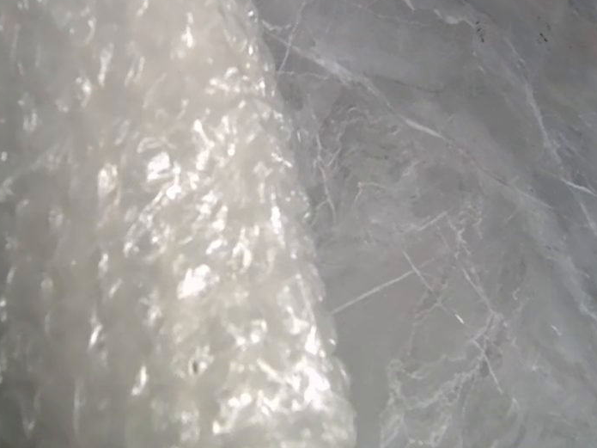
Question: Need depth of the bubble wrap at column 126, row 132 from the camera. I need it in cm. No need to be exact. Answer in JSON.
Answer: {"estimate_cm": 10}

Question: Estimate depth: the spot at pixel column 356, row 98. I need it in cm. No need to be exact. Answer in JSON.
Answer: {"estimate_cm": 23}

Question: What's farther from the viewpoint: the spot at pixel column 166, row 443 or the spot at pixel column 318, row 150? Answer in JSON.
Answer: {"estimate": "spot at pixel column 318, row 150"}

Question: Is it more than 20 cm from the camera to the spot at pixel column 322, row 431? Answer in JSON.
Answer: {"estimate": false}

Question: Could you tell me how far apart the spot at pixel column 356, row 98 and the bubble wrap at column 126, row 132 really are in cm? No need to be exact. Answer in JSON.
Answer: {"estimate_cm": 14}

Question: Tell me how far into the scene the spot at pixel column 157, row 289 sits, measured from the camera. I need it in cm. No need to be exact. Answer in JSON.
Answer: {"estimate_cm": 9}

Question: Find the distance between the spot at pixel column 318, row 150 and the spot at pixel column 146, row 298. I need it in cm. No need to be exact. Answer in JSON.
Answer: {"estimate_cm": 13}

Question: Is the spot at pixel column 356, row 95 nearer to the camera than the spot at pixel column 146, row 298, or the other way round? Answer in JSON.
Answer: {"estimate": "spot at pixel column 146, row 298"}

